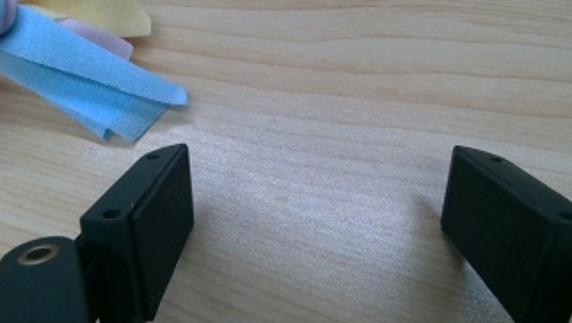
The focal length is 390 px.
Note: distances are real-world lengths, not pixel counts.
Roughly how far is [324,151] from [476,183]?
0.147ft

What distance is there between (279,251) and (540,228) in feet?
0.190

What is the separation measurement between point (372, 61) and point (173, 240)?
0.088 m

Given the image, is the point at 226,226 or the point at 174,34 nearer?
the point at 226,226

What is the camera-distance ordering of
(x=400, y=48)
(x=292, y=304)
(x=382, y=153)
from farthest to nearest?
(x=400, y=48), (x=382, y=153), (x=292, y=304)

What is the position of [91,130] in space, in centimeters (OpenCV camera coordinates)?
(-5.9, -1.0, 11.7)

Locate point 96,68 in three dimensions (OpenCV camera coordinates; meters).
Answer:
(-0.053, -0.026, 0.108)

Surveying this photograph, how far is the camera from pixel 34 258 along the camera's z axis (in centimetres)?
6.3

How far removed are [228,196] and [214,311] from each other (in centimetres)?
3.0

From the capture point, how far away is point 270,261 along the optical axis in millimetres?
98

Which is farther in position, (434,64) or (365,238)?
(434,64)

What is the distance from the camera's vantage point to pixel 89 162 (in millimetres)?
112

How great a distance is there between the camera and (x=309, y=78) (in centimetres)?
12.7

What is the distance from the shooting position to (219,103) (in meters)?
0.121

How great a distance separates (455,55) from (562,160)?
4.7 centimetres

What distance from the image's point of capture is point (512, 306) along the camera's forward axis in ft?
0.229

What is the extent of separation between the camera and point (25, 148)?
0.376ft

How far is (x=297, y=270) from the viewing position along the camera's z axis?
97mm

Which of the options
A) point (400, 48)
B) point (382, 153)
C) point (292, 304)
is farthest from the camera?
point (400, 48)

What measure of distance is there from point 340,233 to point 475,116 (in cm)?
5.8

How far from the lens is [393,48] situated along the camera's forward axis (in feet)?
0.437

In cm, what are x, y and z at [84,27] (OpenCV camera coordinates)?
(-5.8, -3.9, 11.1)
